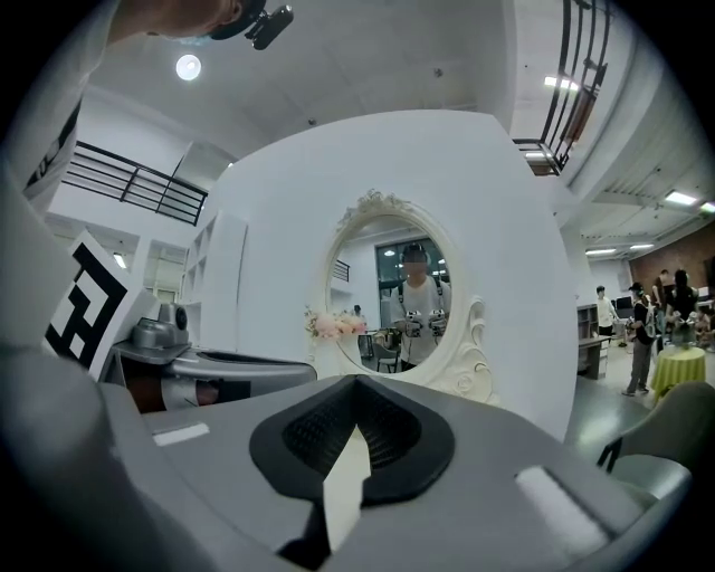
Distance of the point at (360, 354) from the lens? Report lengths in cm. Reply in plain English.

From the lens, the point at (360, 354) is about 64 cm away.

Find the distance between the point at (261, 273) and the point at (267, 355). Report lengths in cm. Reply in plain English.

In the real scene, the point at (261, 273) and the point at (267, 355) are separated by 49 cm, point to point.

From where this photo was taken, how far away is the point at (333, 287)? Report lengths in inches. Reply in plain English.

Measured from the camera, the point at (333, 287) is 28 in away.

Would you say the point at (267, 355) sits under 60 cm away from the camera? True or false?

false

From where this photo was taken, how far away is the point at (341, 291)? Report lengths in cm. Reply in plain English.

The camera is separated from the point at (341, 291) by 70 cm.

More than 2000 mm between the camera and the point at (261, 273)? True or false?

false

